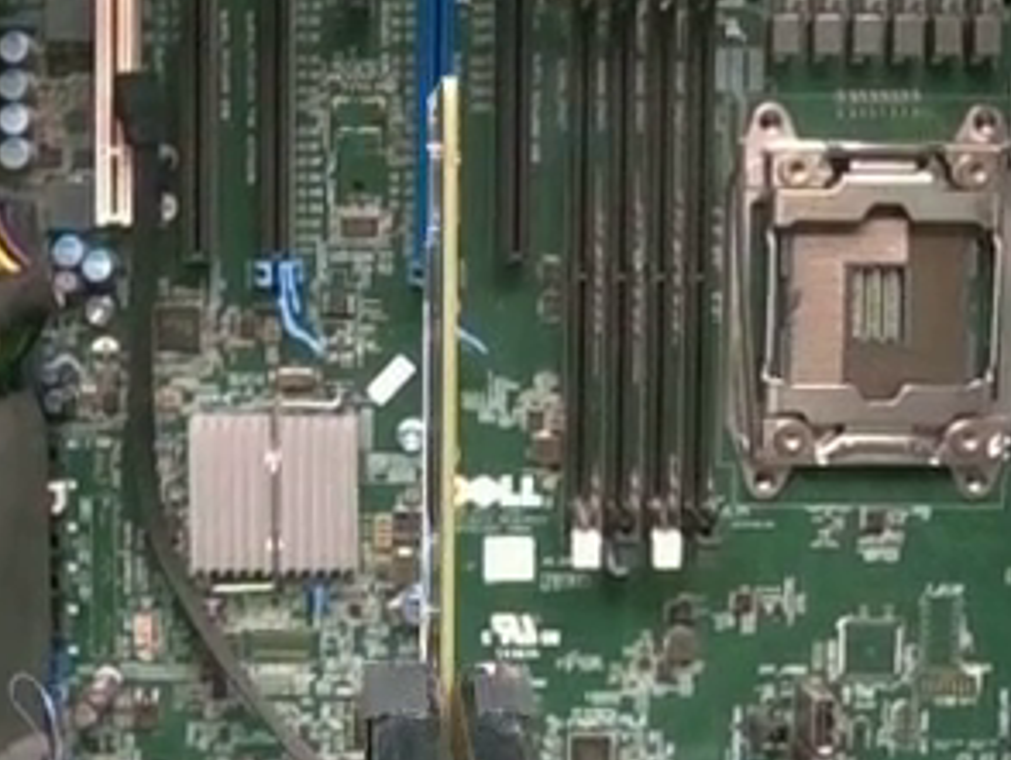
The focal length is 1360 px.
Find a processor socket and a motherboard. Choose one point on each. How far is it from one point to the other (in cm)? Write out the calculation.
Processor socket: pixel (875, 249), depth ~ 35.0 cm
Motherboard: pixel (692, 183), depth ~ 35.1 cm
Difference in the image plane ~ 5.0 cm
Depth difference = 35.1 - 35.0 = 0.1 cm
Straight-line distance = sqrt(difference in the image plane**2 + depth difference**2) = sqrt(5.0**2 + 0.1**2) = 5.0 cm
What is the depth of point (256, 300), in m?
0.357
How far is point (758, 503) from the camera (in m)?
0.357
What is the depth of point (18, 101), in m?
0.351
